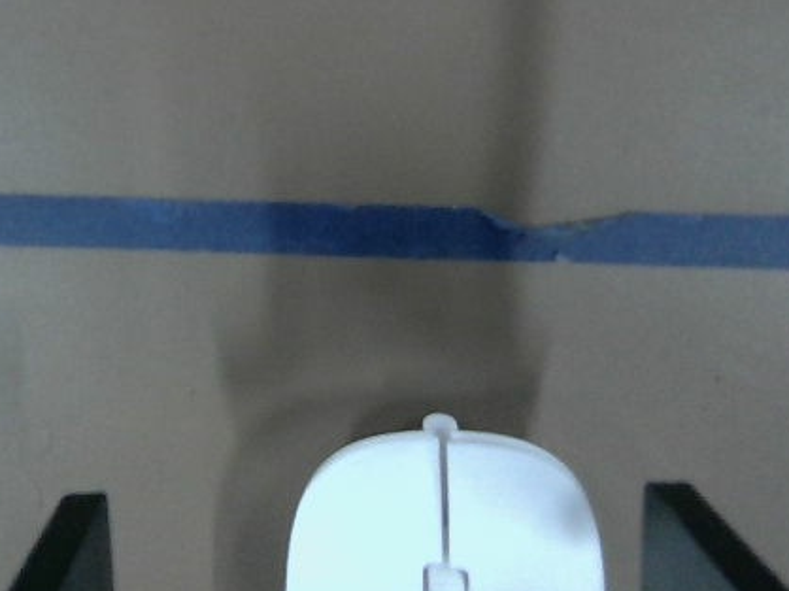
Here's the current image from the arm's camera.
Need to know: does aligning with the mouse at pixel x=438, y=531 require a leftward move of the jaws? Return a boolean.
false

